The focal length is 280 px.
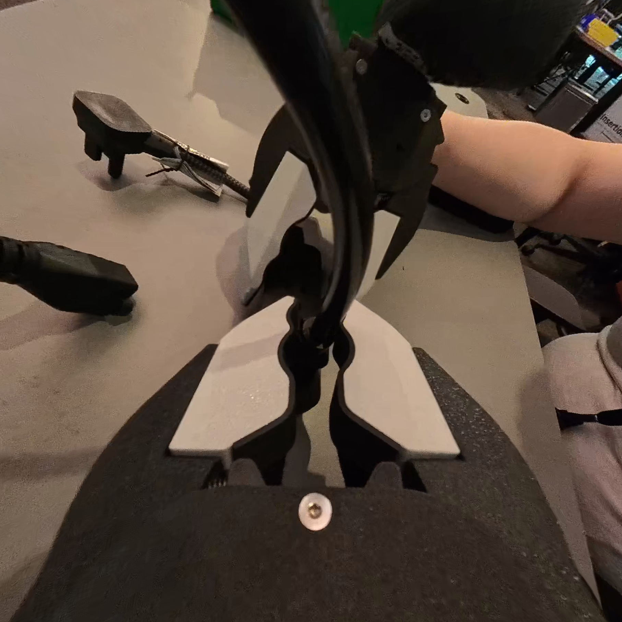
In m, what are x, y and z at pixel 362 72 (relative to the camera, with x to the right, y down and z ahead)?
(0.026, -0.118, 0.139)

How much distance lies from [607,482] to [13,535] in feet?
1.524

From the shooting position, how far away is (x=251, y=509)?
4.9 centimetres

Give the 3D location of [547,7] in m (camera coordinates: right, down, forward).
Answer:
(0.057, -0.074, 0.067)

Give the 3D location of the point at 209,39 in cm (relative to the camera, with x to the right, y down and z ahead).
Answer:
(-12.4, -33.3, 35.1)

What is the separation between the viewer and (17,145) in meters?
0.197

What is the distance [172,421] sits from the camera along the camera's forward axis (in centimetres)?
6.9

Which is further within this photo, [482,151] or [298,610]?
[482,151]

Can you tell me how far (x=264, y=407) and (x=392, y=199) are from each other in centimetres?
14.3

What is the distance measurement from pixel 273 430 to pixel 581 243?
2.554m

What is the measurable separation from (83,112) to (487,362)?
346 millimetres

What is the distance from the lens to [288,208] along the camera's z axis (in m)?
0.159

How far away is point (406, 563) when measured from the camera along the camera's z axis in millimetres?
42

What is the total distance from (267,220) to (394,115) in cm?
8.7

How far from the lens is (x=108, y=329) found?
0.159 meters

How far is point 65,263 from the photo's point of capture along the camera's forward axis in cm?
12.8

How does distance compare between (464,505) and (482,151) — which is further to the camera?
(482,151)

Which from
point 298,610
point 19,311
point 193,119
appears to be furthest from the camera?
point 193,119

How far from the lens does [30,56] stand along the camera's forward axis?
0.241 metres

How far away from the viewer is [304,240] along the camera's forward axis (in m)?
0.239

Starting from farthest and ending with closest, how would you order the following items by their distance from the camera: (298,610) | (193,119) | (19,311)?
1. (193,119)
2. (19,311)
3. (298,610)

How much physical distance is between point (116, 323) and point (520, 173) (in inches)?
15.37

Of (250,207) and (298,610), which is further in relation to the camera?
(250,207)
